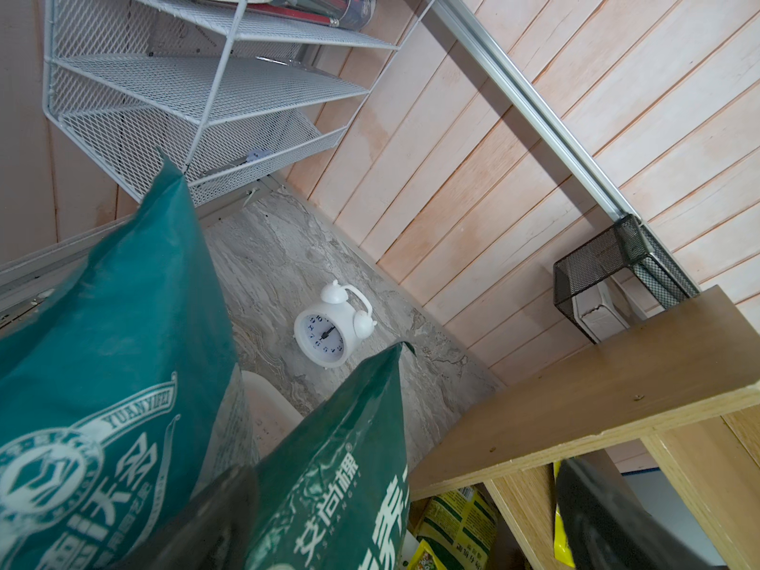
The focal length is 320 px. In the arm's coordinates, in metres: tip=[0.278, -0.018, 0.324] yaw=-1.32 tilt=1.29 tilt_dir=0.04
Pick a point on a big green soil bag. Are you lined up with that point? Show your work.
Big green soil bag: pixel (102, 406)
Going straight down, the gripper lands at: (194, 559)
Offset right in the picture ≈ -0.080 m
Offset up in the picture ≈ 0.011 m
Picture right, in the arm's axes = (cos(yaw), sin(yaw)) = (cos(-1.32), sin(-1.32)) = (0.248, -0.969)
Picture up, in the arm's axes = (-sin(yaw), cos(yaw)) = (0.969, 0.248)
Move = offset right · picture right + offset up · picture up = -0.080 · (0.248, -0.969) + 0.011 · (0.969, 0.248) = (-0.009, 0.080) m
Goal = tip + move = (0.278, -0.018) + (-0.009, 0.080) = (0.269, 0.062) m
Length of the move = √((-0.009)² + 0.080²) = 0.081 m
Lined up (within 0.02 m)? 0.081 ≥ 0.02, so no
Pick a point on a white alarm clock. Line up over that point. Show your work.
White alarm clock: pixel (334, 327)
Going straight down, the gripper lands at: (194, 559)
Offset right in the picture ≈ 0.062 m
Offset up in the picture ≈ 0.224 m
Picture right, in the arm's axes = (cos(yaw), sin(yaw)) = (cos(-1.32), sin(-1.32)) = (0.248, -0.969)
Picture up, in the arm's axes = (-sin(yaw), cos(yaw)) = (0.969, 0.248)
Move = offset right · picture right + offset up · picture up = 0.062 · (0.248, -0.969) + 0.224 · (0.969, 0.248) = (0.232, -0.005) m
Goal = tip + move = (0.278, -0.018) + (0.232, -0.005) = (0.510, -0.023) m
Length of the move = √(0.232² + (-0.005)²) = 0.232 m
Already lined up (within 0.02 m)? 0.232 ≥ 0.02, so no
